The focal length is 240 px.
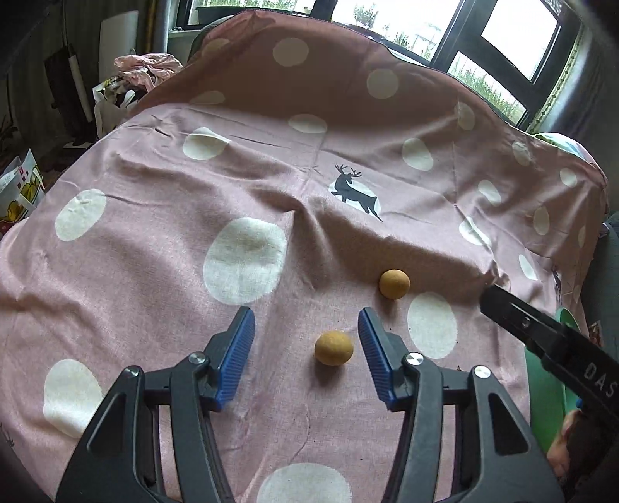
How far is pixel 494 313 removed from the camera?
0.098m

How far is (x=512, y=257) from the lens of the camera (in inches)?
12.42

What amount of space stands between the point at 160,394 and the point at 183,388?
0.56 inches

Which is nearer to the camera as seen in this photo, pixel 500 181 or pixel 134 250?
pixel 134 250

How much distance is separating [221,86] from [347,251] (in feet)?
1.337

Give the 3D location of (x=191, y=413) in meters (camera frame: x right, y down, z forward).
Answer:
(-0.034, 0.046, 0.050)

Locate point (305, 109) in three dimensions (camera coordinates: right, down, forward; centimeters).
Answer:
(-0.9, -25.9, 37.3)

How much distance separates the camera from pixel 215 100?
1.128ft

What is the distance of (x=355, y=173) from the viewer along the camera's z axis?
0.993 ft

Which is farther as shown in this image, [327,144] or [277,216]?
[327,144]

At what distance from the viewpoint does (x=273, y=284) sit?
0.149 metres

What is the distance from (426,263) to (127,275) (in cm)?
26.5

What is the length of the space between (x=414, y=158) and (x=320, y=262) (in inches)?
11.42

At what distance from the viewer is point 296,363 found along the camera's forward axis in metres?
0.151

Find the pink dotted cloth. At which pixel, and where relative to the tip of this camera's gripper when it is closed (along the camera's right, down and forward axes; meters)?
(154, 231), offset (-0.133, -0.053, 0.040)

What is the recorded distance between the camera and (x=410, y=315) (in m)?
0.200

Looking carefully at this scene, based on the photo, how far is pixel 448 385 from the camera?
0.066m
